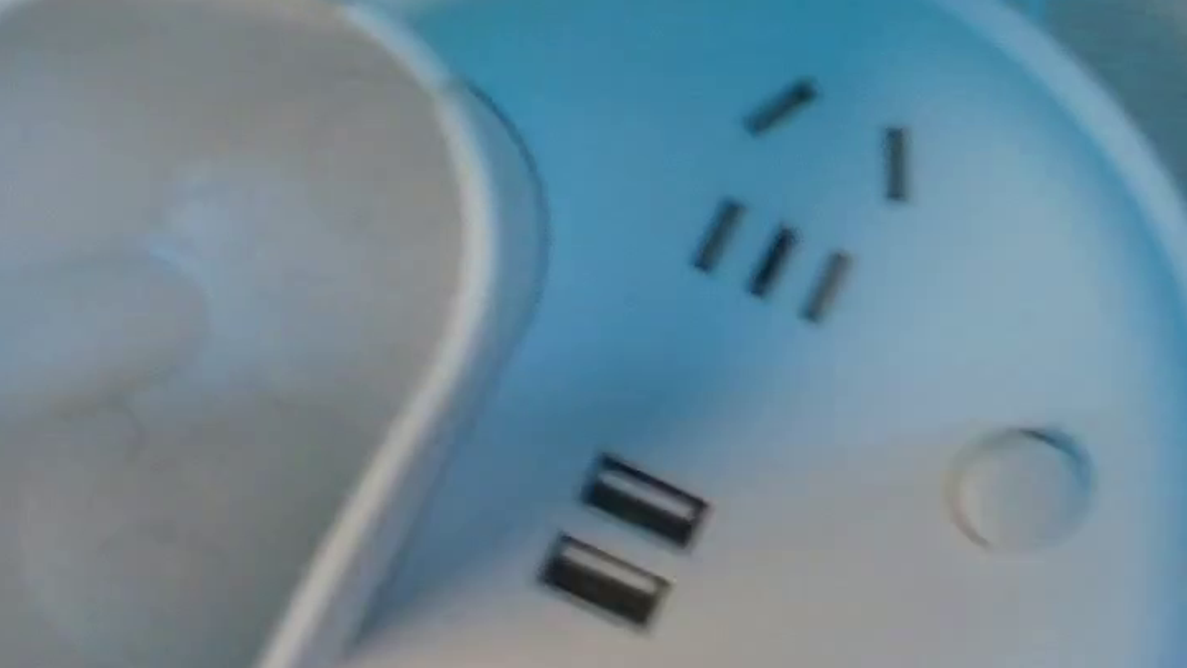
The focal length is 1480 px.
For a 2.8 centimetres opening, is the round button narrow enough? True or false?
true
